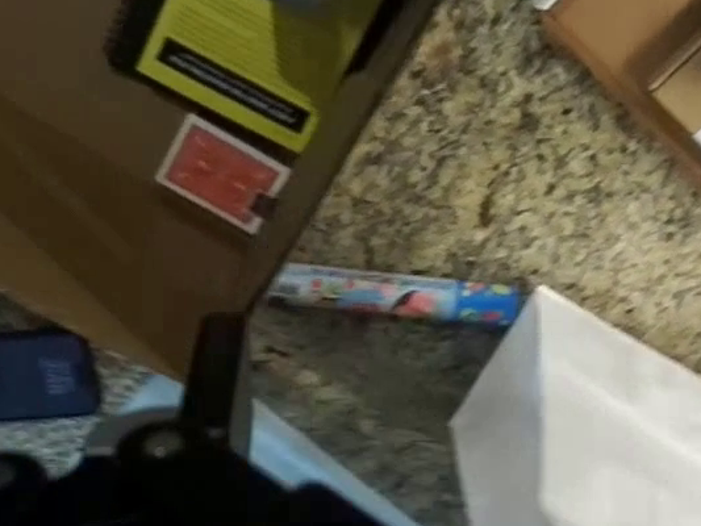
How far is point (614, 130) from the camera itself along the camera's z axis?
0.77 metres

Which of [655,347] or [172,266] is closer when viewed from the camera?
[172,266]

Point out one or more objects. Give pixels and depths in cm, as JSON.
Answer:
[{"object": "colourful tube", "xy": [397, 295], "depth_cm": 79.9}]

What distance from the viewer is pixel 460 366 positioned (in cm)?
85.5

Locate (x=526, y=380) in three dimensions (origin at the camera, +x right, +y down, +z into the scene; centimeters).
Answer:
(13.3, 8.9, 73.1)

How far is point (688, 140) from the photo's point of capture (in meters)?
0.74

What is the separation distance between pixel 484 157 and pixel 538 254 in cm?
9.8

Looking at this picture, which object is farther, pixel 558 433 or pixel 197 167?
pixel 197 167

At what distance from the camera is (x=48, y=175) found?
704 millimetres

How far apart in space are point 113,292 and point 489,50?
0.34m

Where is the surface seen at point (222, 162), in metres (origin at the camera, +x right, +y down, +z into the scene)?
(-0.100, -0.079, 0.755)

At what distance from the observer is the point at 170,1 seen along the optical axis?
696 millimetres

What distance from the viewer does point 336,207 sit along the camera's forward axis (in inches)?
31.67

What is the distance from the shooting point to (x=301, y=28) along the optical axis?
0.70 m

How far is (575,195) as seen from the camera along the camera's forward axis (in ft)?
2.60

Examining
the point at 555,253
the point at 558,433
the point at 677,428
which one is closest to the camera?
the point at 558,433

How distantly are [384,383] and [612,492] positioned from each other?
32.0cm

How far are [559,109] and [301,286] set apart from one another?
0.25 m
